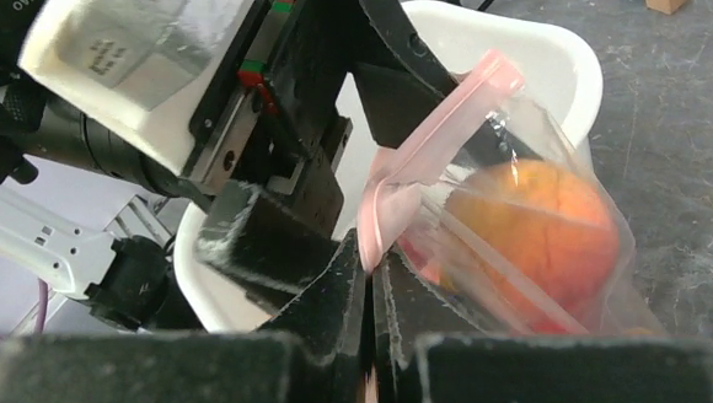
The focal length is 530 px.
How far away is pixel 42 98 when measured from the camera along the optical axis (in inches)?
7.40

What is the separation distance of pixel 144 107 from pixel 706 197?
1.427ft

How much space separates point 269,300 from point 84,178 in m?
0.772

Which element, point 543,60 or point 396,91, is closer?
point 396,91

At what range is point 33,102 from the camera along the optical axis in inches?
7.28

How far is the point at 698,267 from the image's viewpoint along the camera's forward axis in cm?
38.8

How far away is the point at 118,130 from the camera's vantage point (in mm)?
133

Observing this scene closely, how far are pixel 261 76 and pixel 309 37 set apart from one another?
0.081 feet

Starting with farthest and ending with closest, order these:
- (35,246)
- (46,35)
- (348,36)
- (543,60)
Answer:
(35,246), (543,60), (348,36), (46,35)

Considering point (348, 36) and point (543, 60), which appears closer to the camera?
point (348, 36)

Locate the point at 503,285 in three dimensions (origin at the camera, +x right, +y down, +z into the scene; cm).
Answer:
(4.6, 2.6, 16.4)

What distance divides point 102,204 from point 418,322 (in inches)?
34.20

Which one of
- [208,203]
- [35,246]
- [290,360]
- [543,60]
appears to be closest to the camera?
[290,360]

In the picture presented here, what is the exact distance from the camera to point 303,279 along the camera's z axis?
6.00 inches

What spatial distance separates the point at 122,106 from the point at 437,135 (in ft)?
0.281

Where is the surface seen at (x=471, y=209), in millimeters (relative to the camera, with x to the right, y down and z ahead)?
(36, 2, 166)

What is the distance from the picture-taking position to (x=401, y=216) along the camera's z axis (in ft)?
0.443

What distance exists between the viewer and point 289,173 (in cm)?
19.1

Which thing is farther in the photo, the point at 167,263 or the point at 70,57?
the point at 167,263

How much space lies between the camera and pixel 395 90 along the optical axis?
0.198 m

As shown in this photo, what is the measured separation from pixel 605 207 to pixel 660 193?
0.966 feet

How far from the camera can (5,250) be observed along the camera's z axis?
466 millimetres

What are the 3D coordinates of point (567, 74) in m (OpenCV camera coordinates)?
(0.154, -0.093, 0.376)
